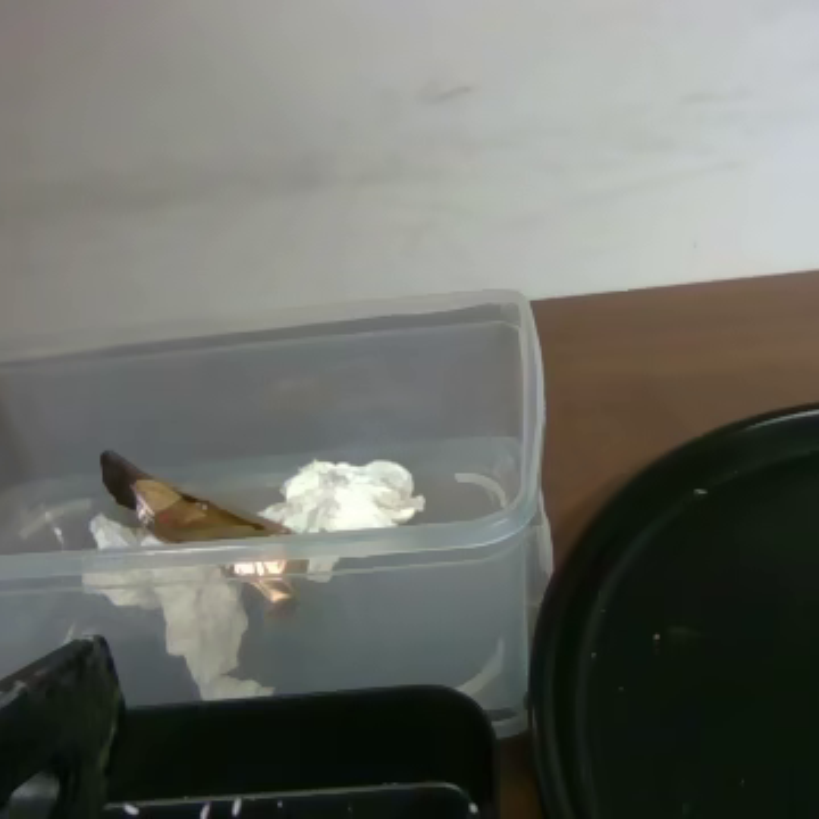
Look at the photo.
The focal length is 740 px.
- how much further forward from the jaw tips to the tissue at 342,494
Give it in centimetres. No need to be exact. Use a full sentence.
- In the pointing direction, the distance still to close between the jaws and the tissue at 342,494 is 24 centimetres.
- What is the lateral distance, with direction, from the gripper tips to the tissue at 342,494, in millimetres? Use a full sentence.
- I need to move sideways to line up with the tissue at 342,494, and the move is 70 millimetres left.
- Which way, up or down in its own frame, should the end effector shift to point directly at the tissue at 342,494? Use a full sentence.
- In the gripper's frame, the vertical direction toward the tissue at 342,494 is down.
